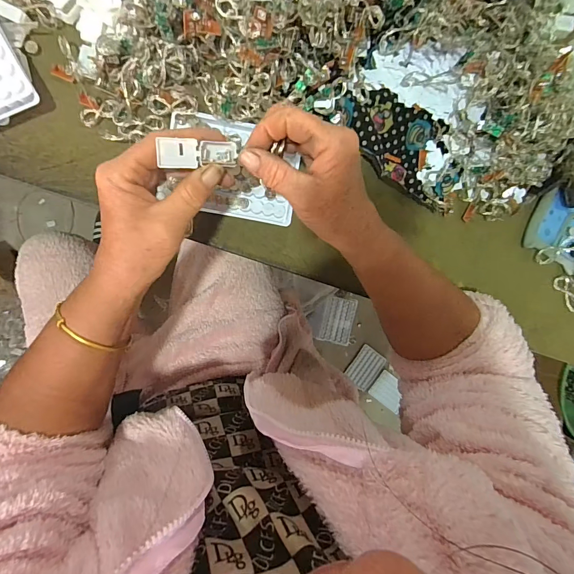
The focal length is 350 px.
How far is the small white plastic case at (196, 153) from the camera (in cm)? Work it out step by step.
Edges: (155, 152), (238, 152)
Actual size ≈ 6.0 cm
Size in the image = 238 − 155 = 83 px
Distance = focal length × actual size ÷ size in the image = 350 × 6.0 ÷ 83 = 25.3 cm
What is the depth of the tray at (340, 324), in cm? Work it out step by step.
Edges: (342, 297), (332, 344)
Actual size ≈ 13.0 cm
Size in the image = √((342 − 332)² + (344 − 297)²) = 48 px
Distance = focal length × actual size ÷ size in the image = 350 × 13.0 ÷ 48 = 94.8 cm
